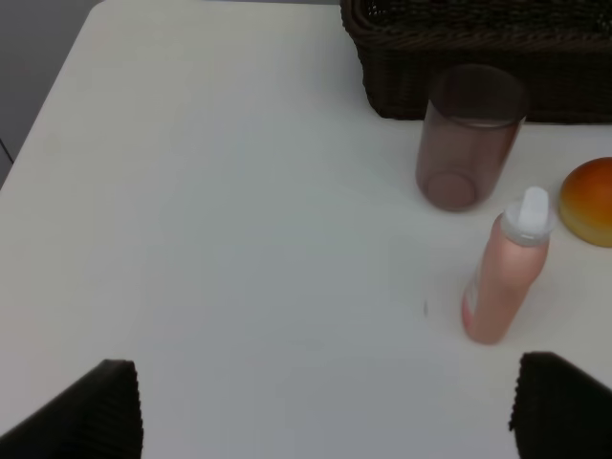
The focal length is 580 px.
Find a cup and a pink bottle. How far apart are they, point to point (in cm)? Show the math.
Cup: pixel (479, 104), depth ~ 40.0 cm
Pink bottle: pixel (513, 262), depth ~ 33.3 cm
Gap in the image plane ~ 10.4 cm
Depth gap = 40.0 - 33.3 = 6.7 cm
Total distance = sqrt(gap in the image plane**2 + depth gap**2) = sqrt(10.4**2 + 6.7**2) = 12.4 cm
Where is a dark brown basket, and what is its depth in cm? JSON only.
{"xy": [553, 43], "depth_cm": 44.1}
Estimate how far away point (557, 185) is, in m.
0.485
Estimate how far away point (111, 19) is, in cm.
62.4
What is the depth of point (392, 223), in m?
0.464
